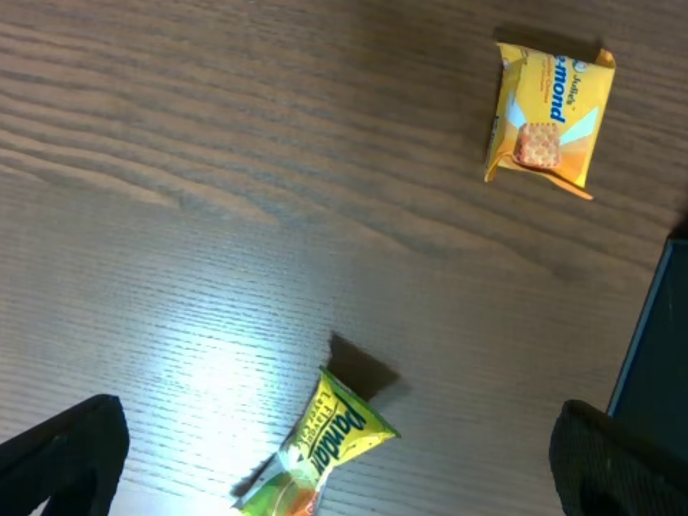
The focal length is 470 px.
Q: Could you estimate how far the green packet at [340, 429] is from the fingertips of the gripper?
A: 16.3 centimetres
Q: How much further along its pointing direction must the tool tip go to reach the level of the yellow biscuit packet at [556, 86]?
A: 17.3 centimetres
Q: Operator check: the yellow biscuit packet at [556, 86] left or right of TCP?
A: right
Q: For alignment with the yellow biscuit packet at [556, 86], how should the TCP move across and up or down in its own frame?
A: 11.0 centimetres to the right, 4.8 centimetres up
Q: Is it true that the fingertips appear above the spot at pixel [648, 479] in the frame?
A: yes
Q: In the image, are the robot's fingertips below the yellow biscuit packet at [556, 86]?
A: yes
